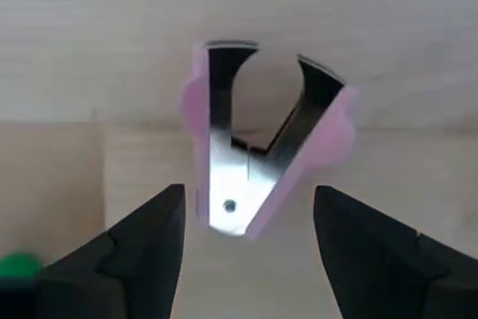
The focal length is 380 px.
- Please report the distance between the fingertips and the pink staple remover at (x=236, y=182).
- 0.8 cm
